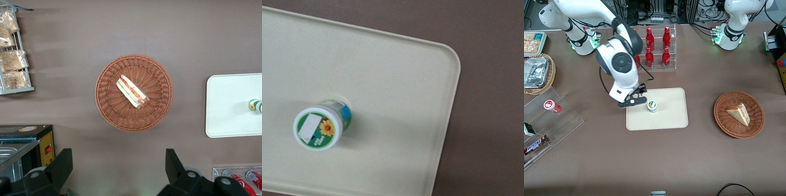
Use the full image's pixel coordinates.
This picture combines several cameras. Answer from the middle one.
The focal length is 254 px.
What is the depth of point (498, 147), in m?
0.402
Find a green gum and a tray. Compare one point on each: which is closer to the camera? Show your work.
Green gum: pixel (319, 128), depth ≈ 29.5 cm
Tray: pixel (398, 97), depth ≈ 37.6 cm
Depths: 29.5 < 37.6
Answer: green gum
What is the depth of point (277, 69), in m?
0.359
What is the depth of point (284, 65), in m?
0.359
